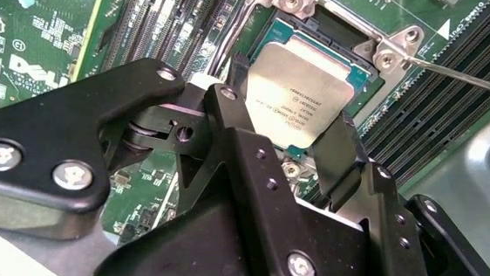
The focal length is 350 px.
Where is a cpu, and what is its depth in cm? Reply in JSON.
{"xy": [302, 89], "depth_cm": 14.3}
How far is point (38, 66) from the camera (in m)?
0.149
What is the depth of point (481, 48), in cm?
14.0
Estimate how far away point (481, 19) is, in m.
0.134
